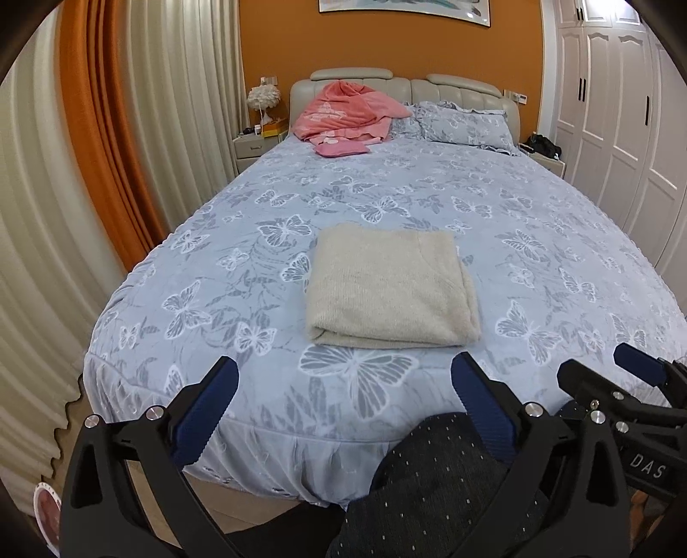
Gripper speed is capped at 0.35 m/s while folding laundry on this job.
[request] which is deeper the blue butterfly bedspread seen at (494, 205) or point (541, 116)
[reply] Point (541, 116).
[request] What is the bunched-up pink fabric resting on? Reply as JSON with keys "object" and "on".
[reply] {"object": "pink fabric", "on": "bed"}
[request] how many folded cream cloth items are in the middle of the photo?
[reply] There is one folded cream cloth item.
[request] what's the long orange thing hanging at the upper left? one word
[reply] Curtain
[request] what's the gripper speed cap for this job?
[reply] 0.35 m/s
[request] What distance is the pillow seen at (464, 122) from the camera at (meters)?
[reply] 1.327 metres.
